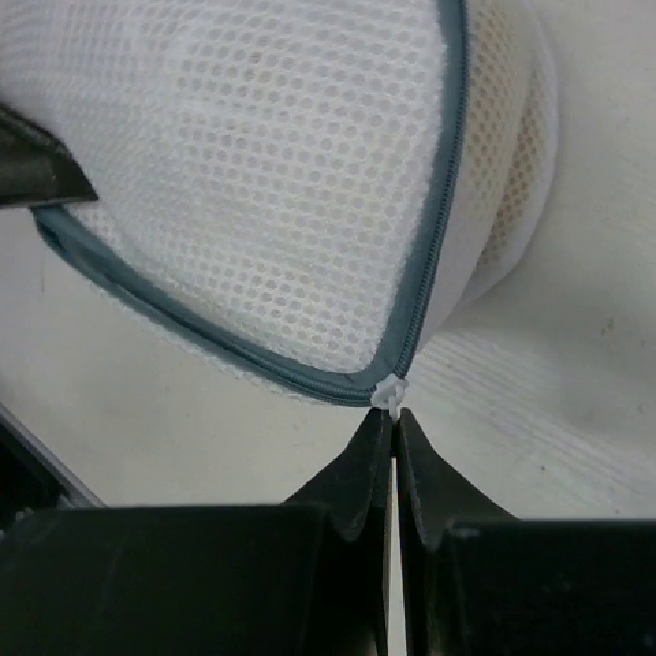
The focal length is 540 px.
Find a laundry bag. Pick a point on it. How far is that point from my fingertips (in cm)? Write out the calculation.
Where the fingertips would meet: pixel (392, 401), depth ≈ 14.9 cm
Laundry bag: pixel (315, 171), depth ≈ 13.3 cm
Forward = object depth − fingertip depth = 13.3 − 14.9 = -1.6 cm
Right of the fingertips ≈ -1.9 cm
Down from the fingertips ≈ -5.9 cm
Distance = √(forward² + right² + down²) = √((-1.6)² + (-1.9)² + (-5.9)²) = 6.4 cm
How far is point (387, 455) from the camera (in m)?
0.11
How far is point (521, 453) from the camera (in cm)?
24.4
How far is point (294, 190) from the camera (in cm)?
13.6
